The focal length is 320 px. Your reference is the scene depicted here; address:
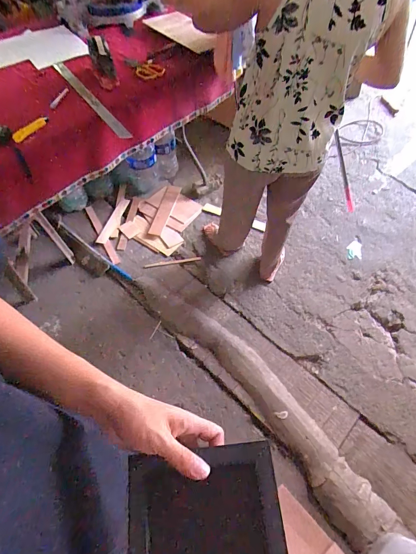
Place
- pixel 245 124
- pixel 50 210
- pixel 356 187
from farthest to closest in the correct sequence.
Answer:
pixel 356 187
pixel 50 210
pixel 245 124

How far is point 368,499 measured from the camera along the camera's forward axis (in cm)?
113.5

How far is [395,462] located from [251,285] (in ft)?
3.014

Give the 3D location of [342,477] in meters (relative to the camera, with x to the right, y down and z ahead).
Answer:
(0.482, 0.721, 1.157)

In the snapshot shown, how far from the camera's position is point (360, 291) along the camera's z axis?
161.4 centimetres

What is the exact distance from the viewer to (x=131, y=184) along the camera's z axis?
1812mm

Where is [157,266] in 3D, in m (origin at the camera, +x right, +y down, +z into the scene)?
(-0.263, -0.058, 1.694)

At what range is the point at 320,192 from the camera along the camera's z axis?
202.0cm

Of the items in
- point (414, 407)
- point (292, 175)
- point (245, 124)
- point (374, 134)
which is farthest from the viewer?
point (374, 134)

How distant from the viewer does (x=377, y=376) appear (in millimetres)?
1370

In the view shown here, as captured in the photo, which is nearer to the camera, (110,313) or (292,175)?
(292,175)

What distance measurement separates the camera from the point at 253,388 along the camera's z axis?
132.6 centimetres

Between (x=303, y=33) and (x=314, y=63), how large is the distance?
0.265ft

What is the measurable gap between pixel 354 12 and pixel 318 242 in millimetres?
1187

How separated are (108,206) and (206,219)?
57.6 centimetres

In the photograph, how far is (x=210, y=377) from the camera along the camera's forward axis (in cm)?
137.4

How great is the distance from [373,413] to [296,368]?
1.120 ft

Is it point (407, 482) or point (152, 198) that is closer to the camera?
point (407, 482)

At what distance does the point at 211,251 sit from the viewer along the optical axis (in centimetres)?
175.7

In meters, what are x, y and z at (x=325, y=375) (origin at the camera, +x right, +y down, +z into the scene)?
(0.507, 0.426, 1.386)

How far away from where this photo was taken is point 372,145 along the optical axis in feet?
7.229

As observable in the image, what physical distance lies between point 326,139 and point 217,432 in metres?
0.975

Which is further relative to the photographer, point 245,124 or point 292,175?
point 292,175
